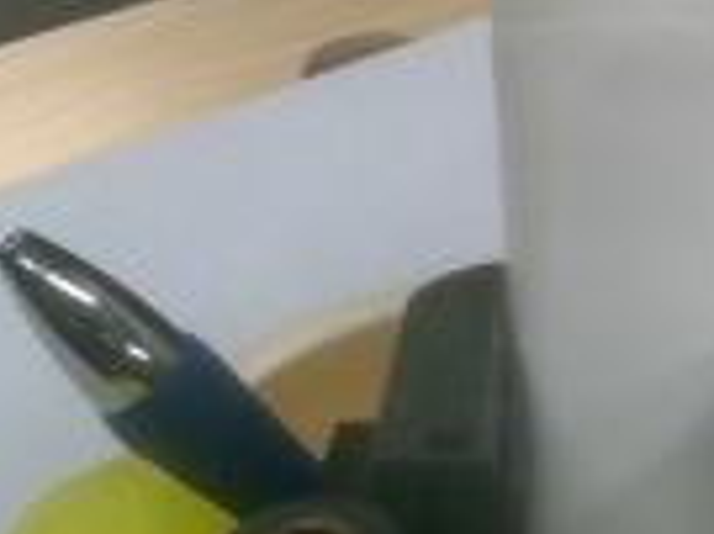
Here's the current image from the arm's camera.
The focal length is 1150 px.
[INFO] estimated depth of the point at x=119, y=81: 38.5 centimeters
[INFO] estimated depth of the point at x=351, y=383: 10.9 centimeters
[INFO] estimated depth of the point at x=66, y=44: 40.1 centimeters
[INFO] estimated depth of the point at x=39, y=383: 25.5 centimeters
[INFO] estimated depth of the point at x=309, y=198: 30.2 centimeters
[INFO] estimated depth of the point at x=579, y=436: 8.8 centimeters
